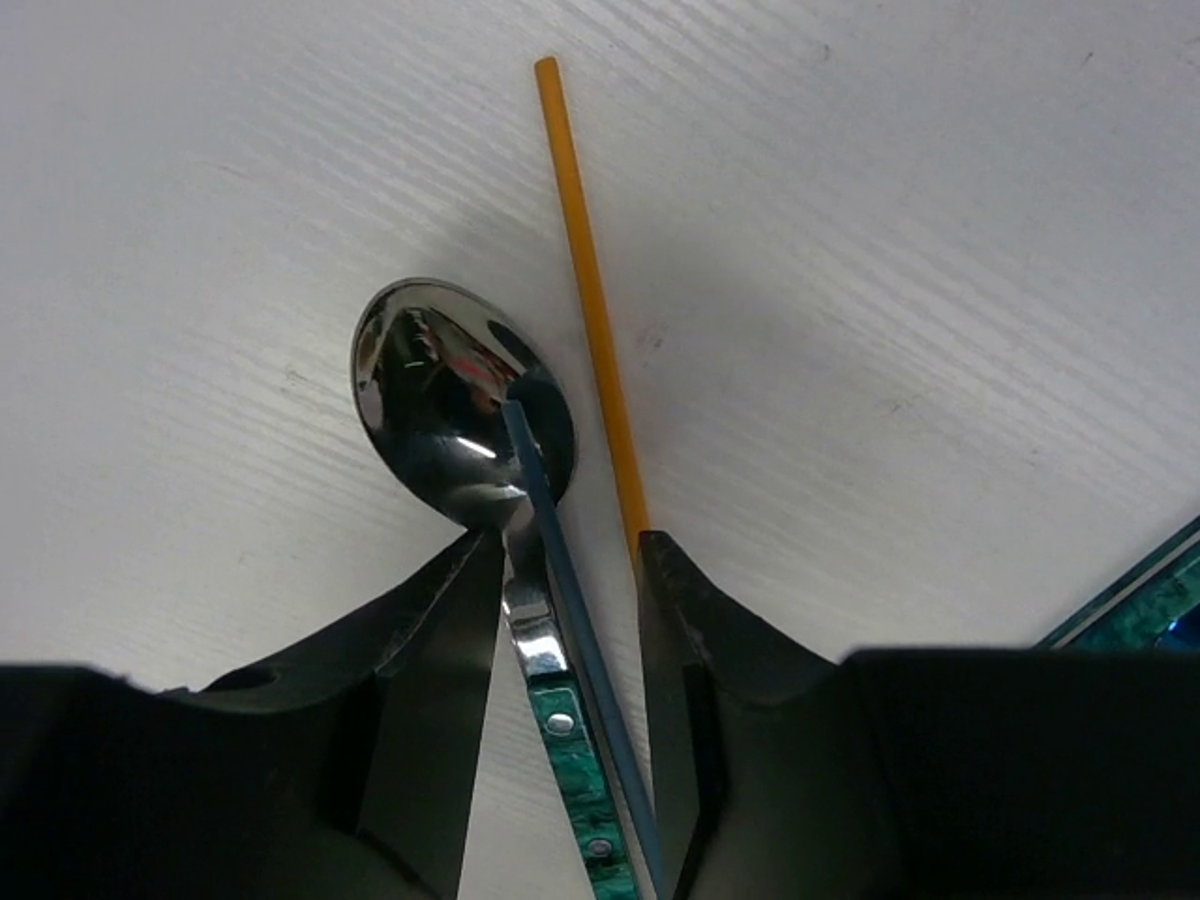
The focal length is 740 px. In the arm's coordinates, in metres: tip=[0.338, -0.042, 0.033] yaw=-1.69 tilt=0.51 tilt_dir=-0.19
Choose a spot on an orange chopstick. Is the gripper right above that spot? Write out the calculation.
Orange chopstick: at (630, 497)
Spot straight below the gripper: (565, 528)
Error right in the picture ≈ 0.014 m
Error up in the picture ≈ 0.005 m
Picture right, in the arm's axes = (cos(yaw), sin(yaw)) = (cos(-1.69), sin(-1.69)) = (-0.119, -0.993)
Picture up, in the arm's axes = (-sin(yaw), cos(yaw)) = (0.993, -0.119)
Move = error right * picture right + error up * picture up = 0.014 * (-0.119, -0.993) + 0.005 * (0.993, -0.119) = (0.003, -0.014) m
Goal = tip + move = (0.338, -0.042) + (0.003, -0.014) = (0.341, -0.056) m
Length of the move = sqrt(0.003^2 + (-0.014)^2) = 0.014 m
Lined up (within 0.02 m)? 0.014 < 0.02, so yes
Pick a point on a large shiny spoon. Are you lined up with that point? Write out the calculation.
Large shiny spoon: at (439, 360)
Spot straight below the gripper: (565, 528)
Error right in the picture ≈ -0.024 m
Error up in the picture ≈ 0.038 m
Picture right, in the arm's axes = (cos(yaw), sin(yaw)) = (cos(-1.69), sin(-1.69)) = (-0.119, -0.993)
Picture up, in the arm's axes = (-sin(yaw), cos(yaw)) = (0.993, -0.119)
Move = error right * picture right + error up * picture up = -0.024 * (-0.119, -0.993) + 0.038 * (0.993, -0.119) = (0.041, 0.019) m
Goal = tip + move = (0.338, -0.042) + (0.041, 0.019) = (0.379, -0.023) m
Length of the move = sqrt(0.041^2 + 0.019^2) = 0.045 m
Lined up (within 0.02 m)? 0.045 >= 0.02, so no
